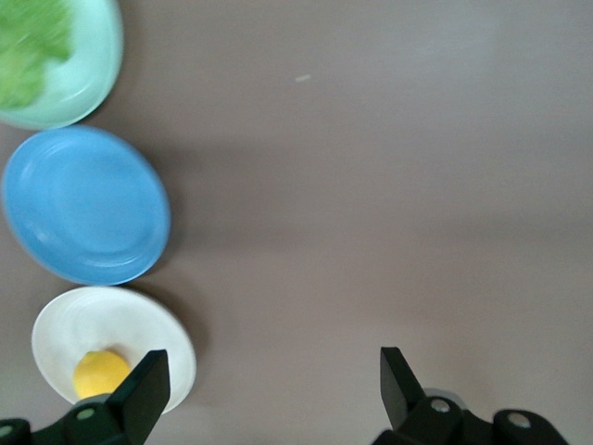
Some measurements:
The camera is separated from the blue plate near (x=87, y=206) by 0.436 metres.
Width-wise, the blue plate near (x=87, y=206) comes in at 0.196 metres.
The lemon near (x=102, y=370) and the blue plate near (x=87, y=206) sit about 0.211 metres from each other.
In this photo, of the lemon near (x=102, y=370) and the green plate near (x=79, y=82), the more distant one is the lemon.
